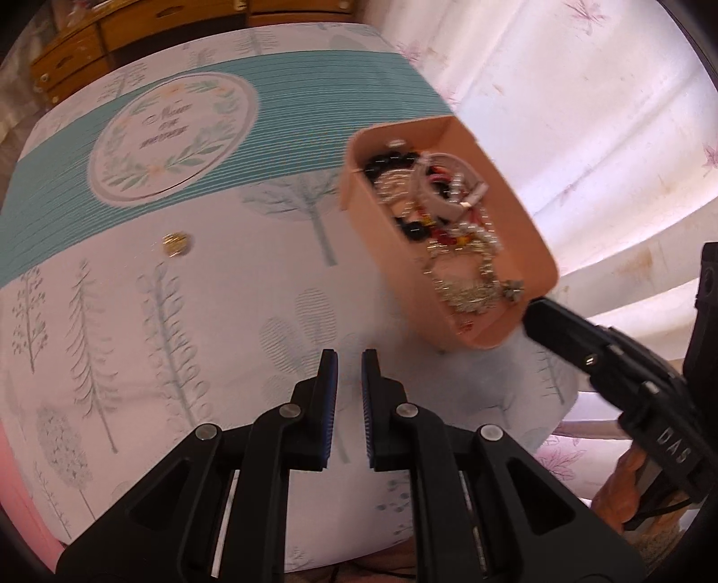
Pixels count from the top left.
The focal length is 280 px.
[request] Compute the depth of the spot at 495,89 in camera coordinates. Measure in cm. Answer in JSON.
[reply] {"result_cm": 28.5}
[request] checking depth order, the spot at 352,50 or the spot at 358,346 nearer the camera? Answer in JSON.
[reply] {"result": "spot at 358,346"}
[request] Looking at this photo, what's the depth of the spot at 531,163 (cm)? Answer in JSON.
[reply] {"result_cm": 32.9}
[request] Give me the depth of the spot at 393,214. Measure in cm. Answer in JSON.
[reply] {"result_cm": 20.8}
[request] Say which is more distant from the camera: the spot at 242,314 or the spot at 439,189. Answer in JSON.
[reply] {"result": "spot at 439,189"}
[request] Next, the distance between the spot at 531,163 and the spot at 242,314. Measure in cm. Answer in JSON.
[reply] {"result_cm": 43.2}
